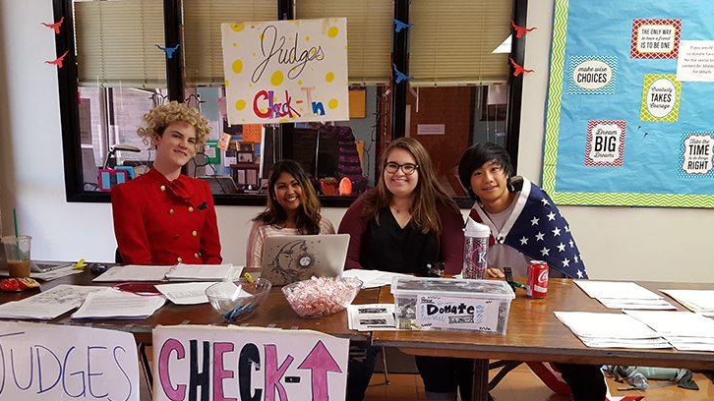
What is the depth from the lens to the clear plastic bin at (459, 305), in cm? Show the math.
Opposite edges: (391, 292), (514, 298)
Real size across the line of sight ≈ 31.7 cm
Size in pixels = sqrt((514 - 391)^2 + (298 - 292)^2) = 123 px
Focal length ≈ 590 px
Distance = focal length * real size / size in pixels = 590 * 31.7 / 123 = 152.1 cm
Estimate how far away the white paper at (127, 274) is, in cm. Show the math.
Opposite edges: (97, 276), (166, 275)
Real size across the line of sight ≈ 24.1 cm
Size in pixels = sqrt((166 - 97)^2 + (276 - 275)^2) = 69 px
Distance = focal length * real size / size in pixels = 590 * 24.1 / 69 = 206.1 cm
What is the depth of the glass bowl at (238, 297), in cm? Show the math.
Opposite edges: (205, 291), (269, 291)
Real size across the line of sight ≈ 17.7 cm
Size in pixels = 269 - 205 = 64 px
Distance = focal length * real size / size in pixels = 590 * 17.7 / 64 = 163.2 cm
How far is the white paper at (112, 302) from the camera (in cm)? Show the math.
Opposite edges: (82, 304), (165, 304)
Real size across the line of sight ≈ 23.1 cm
Size in pixels = 165 - 82 = 83 px
Distance = focal length * real size / size in pixels = 590 * 23.1 / 83 = 164.2 cm
